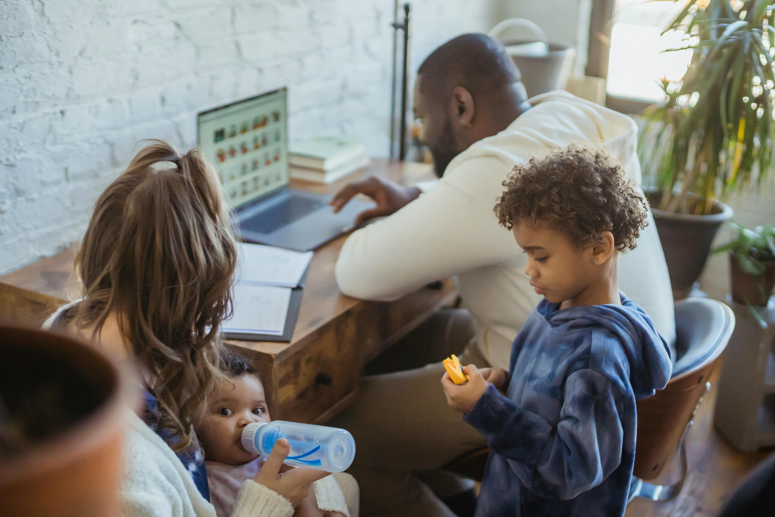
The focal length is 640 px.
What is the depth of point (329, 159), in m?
1.979
